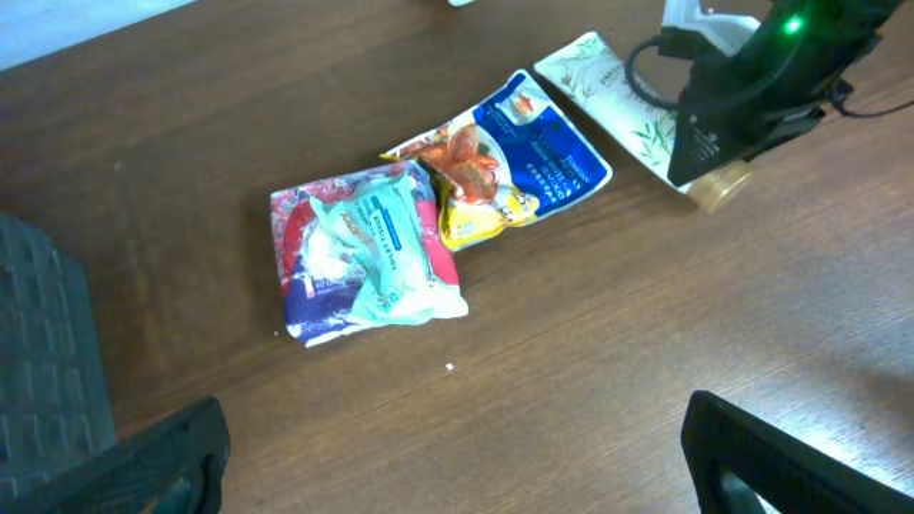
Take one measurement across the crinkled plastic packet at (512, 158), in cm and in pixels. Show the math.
True span: about 13.3 cm
Edges: (441, 203), (569, 123)
Span in pixels = sqrt((569 - 441)^2 + (203 - 123)^2) = 151 px
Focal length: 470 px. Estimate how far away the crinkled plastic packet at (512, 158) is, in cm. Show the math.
Distance = focal length * true span / span in pixels = 470 * 13.3 / 151 = 41.4 cm
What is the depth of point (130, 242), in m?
0.42
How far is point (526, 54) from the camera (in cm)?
47.1
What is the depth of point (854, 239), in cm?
40.3
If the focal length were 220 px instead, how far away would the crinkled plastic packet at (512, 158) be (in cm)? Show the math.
Distance = focal length * true span / span in pixels = 220 * 13.3 / 151 = 19.4 cm
